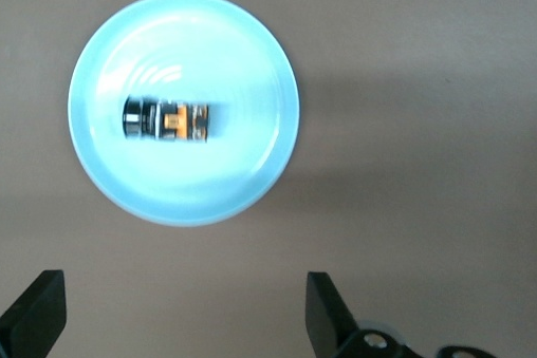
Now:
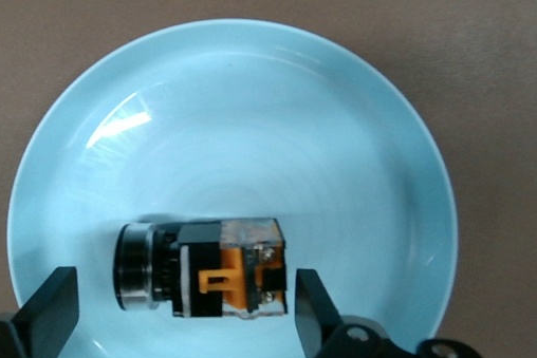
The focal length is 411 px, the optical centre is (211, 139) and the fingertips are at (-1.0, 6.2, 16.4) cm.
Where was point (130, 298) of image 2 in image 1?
[130, 131]
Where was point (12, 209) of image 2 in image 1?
[72, 84]
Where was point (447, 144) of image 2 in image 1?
[305, 75]
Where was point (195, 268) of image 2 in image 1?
[163, 114]
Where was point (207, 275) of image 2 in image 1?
[169, 118]
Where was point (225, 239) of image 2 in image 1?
[179, 104]
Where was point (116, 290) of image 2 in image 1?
[123, 126]
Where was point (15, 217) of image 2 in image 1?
[74, 86]
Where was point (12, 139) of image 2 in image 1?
[72, 48]
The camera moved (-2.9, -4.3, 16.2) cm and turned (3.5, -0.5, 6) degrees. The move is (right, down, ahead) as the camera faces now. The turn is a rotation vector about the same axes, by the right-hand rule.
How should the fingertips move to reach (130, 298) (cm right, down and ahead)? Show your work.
In image 1: (130, 131)
Lens distortion: small
With the camera's turn undone = (130, 131) rotated by (-3.5, 0.5, -6) degrees = (135, 164)
Disparity in y = 164 - 298 = -134 px
Pixels from centre = 164 - 139 = 25 px
Depth = (focal length · move down - pixels from centre · move ahead) / disparity = (411 · (-4.3) - 25 · 16.2) / (-134) = (-1767.3 - 405) / (-134) = -2172.3 / (-134) = 16.2 cm
Right of the camera = (x - centre x) · depth / focal length = (130 - 211) · 16.2 / 411 = -3.2 cm
Down from the camera = (y - centre y) · depth / focal length = (298 - 139) · 16.2 / 411 = 6.3 cm
From the fingertips = (right, down, depth) - fingertips = (-3.2, 6.3, 16.2) - (-1.0, 6.2, 16.4) = (-2.2, 0.1, -0.2) cm
Would the fingertips close on that exact spot? maybe
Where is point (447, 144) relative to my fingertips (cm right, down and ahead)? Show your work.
In image 1: (305, 75)
Lens distortion: small
With the camera's turn undone = (305, 75) rotated by (-3.5, 0.5, -6) degrees = (302, 91)
Disparity in x = 302 - 447 = -145 px
Pixels from centre = 302 - 211 = 91 px
Depth = (focal length · move right - pixels from centre · move ahead) / disparity = (411 · (-2.9) - 91 · 16.2) / (-145) = (-1191.9 - 1474.2) / (-145) = -2666.1 / (-145) = 18.4 cm
Right of the camera = (x - centre x) · depth / focal length = (447 - 211) · 18.4 / 411 = 10.6 cm
Down from the camera = (y - centre y) · depth / focal length = (144 - 139) · 18.4 / 411 = 0.2 cm
From the fingertips = (right, down, depth) - fingertips = (10.6, 0.2, 18.4) - (-1.0, 6.2, 16.4) = (11.6, -6.0, 2.0) cm
Would the fingertips close on that exact spot? no
